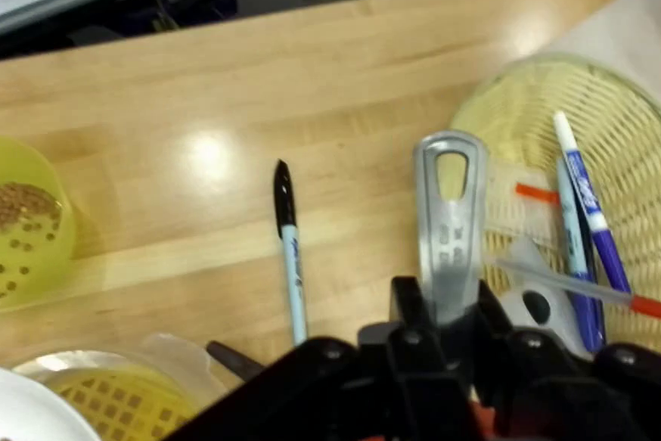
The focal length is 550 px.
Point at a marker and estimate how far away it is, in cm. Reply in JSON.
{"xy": [290, 254], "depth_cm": 37.5}
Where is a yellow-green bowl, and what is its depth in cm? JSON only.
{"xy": [30, 249], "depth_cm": 37.9}
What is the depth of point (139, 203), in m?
0.393
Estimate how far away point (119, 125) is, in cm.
40.8
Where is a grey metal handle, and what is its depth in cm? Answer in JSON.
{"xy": [451, 231], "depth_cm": 14.9}
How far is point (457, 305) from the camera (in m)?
0.148
